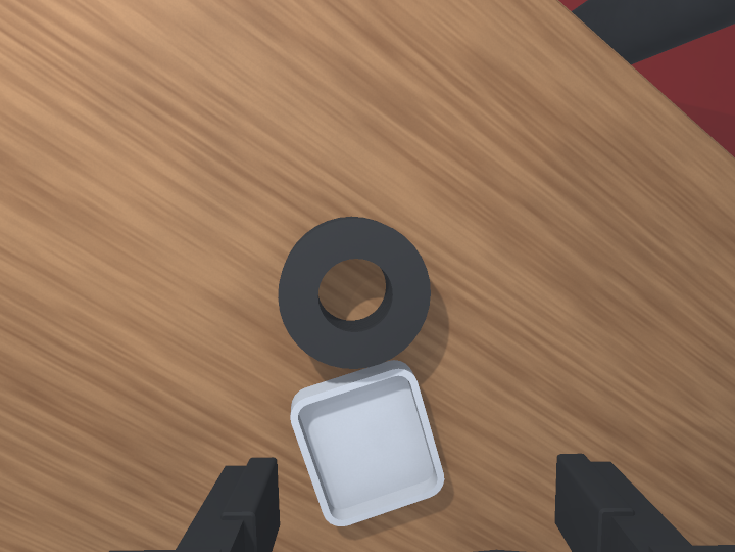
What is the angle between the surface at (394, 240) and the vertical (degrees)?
90
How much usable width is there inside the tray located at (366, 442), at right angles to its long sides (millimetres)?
54
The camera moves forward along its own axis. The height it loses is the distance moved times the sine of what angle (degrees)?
78
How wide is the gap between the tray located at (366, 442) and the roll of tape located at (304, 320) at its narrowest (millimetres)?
7
